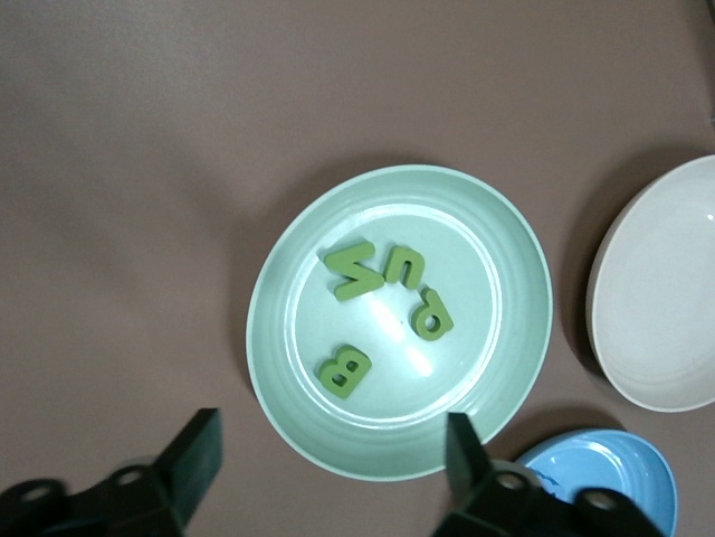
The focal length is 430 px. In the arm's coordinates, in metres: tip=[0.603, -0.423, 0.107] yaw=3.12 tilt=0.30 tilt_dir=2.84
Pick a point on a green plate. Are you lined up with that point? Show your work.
Green plate: pixel (267, 337)
Where the gripper would land: (295, 349)
Offset right in the picture ≈ -0.016 m
Offset up in the picture ≈ 0.011 m
Picture right, in the arm's axes = (cos(yaw), sin(yaw)) = (cos(3.12), sin(3.12)) = (-1.000, 0.022)
Picture up, in the arm's axes = (-sin(yaw), cos(yaw)) = (-0.022, -1.000)
Move = offset right × picture right + offset up × picture up = -0.016 × (-1.000, 0.022) + 0.011 × (-0.022, -1.000) = (0.016, -0.011) m
Goal = tip + move = (0.603, -0.423) + (0.016, -0.011) = (0.619, -0.434) m
Length of the move = √(0.016² + (-0.011)²) = 0.019 m
Lined up (within 0.02 m)? 0.019 < 0.02, so yes
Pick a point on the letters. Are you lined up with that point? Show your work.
Letters: pixel (346, 373)
Where the gripper would land: (295, 349)
Offset right in the picture ≈ 0.031 m
Offset up in the picture ≈ -0.019 m
Picture right, in the arm's axes = (cos(yaw), sin(yaw)) = (cos(3.12), sin(3.12)) = (-1.000, 0.022)
Picture up, in the arm's axes = (-sin(yaw), cos(yaw)) = (-0.022, -1.000)
Move = offset right × picture right + offset up × picture up = 0.031 × (-1.000, 0.022) + (-0.019) × (-0.022, -1.000) = (-0.031, 0.020) m
Goal = tip + move = (0.603, -0.423) + (-0.031, 0.020) = (0.572, -0.403) m
Length of the move = √((-0.031)² + 0.020²) = 0.037 m
Lined up (within 0.02 m)? 0.037 ≥ 0.02, so no
